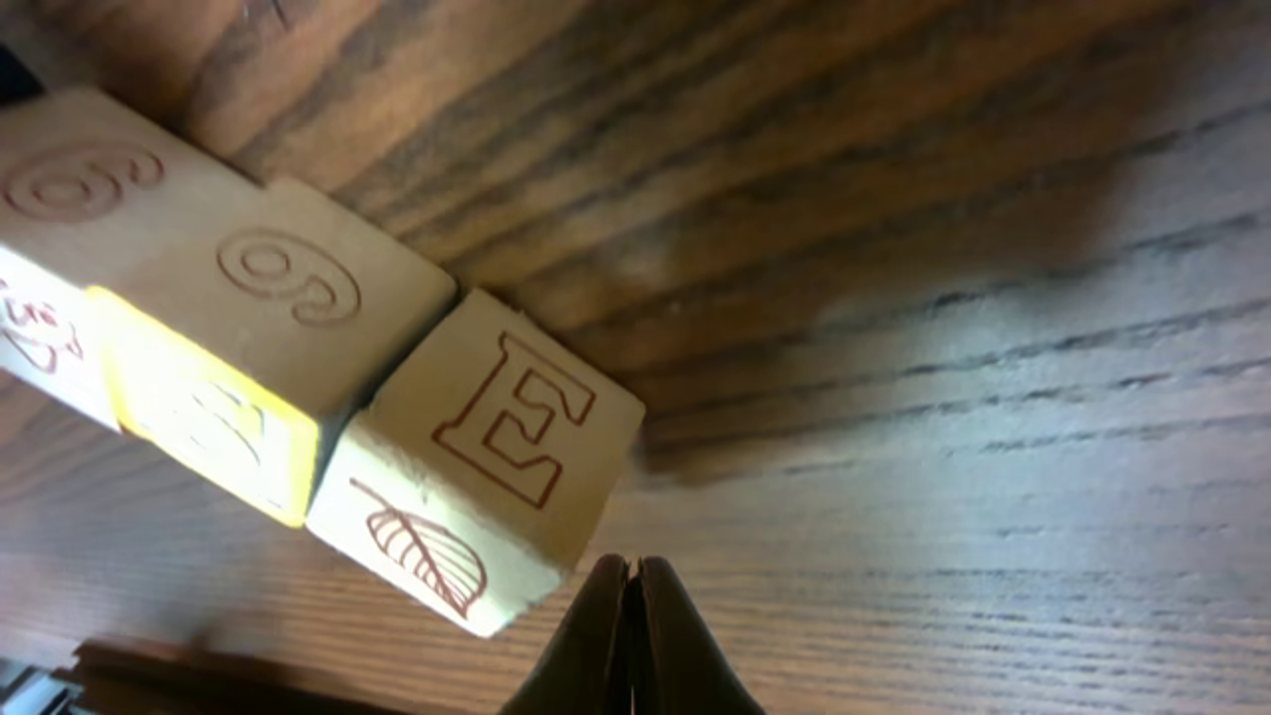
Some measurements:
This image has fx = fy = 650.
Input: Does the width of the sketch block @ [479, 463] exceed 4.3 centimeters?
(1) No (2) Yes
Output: 1
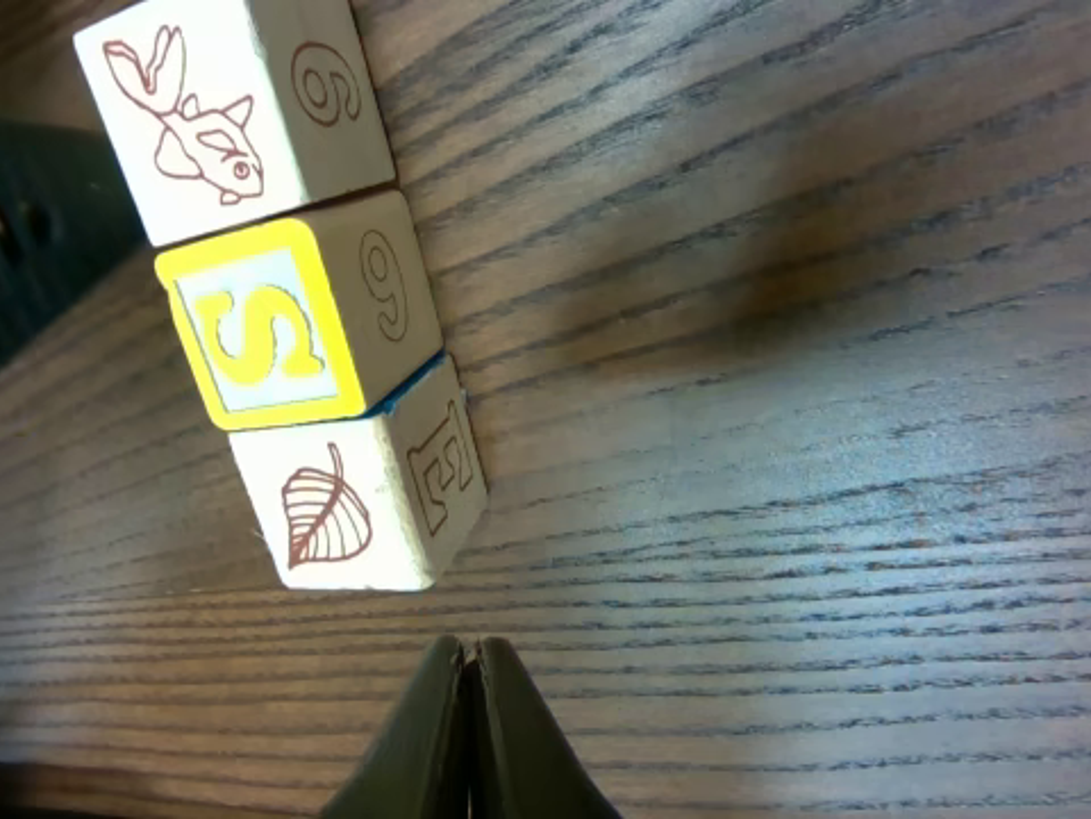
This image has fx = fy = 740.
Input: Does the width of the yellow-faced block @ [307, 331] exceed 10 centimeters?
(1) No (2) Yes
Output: 1
